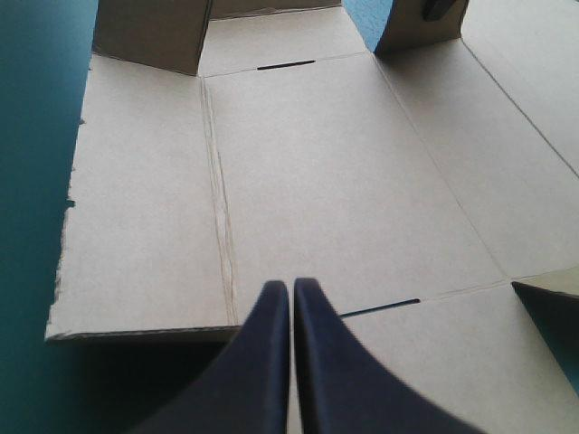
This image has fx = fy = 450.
### Depth of the point at (263, 134) from the viewer? Roughly is fine. Spell it out.
Fifteen inches

### What distance separates the point at (79, 411) from the point at (376, 393)? Roughly is fine. Spell it out.
Nine inches

### how far away is the point at (161, 30) from the point at (178, 405)
Roughly is fine. Spell it out.
Fifteen inches

### is the point at (178, 405) nearer to camera compared to the point at (79, 411)
Return a boolean.
True

### Is the point at (376, 393) nearer to the camera than the point at (161, 30), or the other way round?
The point at (376, 393)

### I'd like the distance from the camera to the point at (517, 63). Roughly is fine. Spell it out.
Eighteen inches

